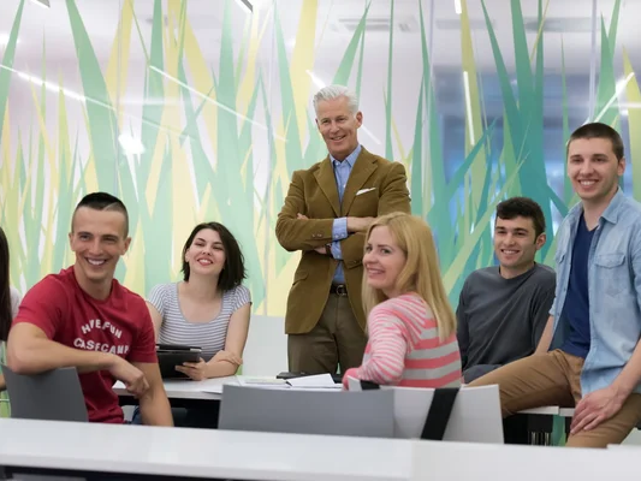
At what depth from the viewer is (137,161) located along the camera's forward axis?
5761 mm

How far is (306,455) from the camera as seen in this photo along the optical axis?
116cm

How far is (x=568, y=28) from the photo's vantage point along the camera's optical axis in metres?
5.19

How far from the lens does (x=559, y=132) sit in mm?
5184

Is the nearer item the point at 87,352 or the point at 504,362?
the point at 87,352

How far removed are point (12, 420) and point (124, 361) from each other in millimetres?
983

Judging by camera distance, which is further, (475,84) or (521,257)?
(475,84)

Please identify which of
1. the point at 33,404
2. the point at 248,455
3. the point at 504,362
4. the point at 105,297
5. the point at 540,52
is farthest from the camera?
the point at 540,52

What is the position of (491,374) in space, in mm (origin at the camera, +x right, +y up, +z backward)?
(576, -452, -3050)

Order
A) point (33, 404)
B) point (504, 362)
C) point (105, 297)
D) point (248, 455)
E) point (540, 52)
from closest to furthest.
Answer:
point (248, 455), point (33, 404), point (105, 297), point (504, 362), point (540, 52)

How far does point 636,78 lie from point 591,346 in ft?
8.76

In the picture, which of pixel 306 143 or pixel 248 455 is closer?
pixel 248 455

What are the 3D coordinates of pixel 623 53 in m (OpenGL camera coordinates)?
(1.71, 1.06, -5.11)

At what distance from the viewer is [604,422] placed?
2762 mm

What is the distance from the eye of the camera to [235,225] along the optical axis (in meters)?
5.60

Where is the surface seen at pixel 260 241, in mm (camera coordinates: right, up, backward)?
(-370, -4, -5547)

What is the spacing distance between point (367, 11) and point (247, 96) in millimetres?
902

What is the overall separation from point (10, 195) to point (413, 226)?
13.5 feet

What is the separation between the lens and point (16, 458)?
1133 millimetres

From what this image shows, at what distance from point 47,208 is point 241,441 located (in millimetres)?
4972

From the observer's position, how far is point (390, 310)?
7.68 feet

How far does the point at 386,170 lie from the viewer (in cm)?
376

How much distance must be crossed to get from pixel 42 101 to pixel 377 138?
224 cm
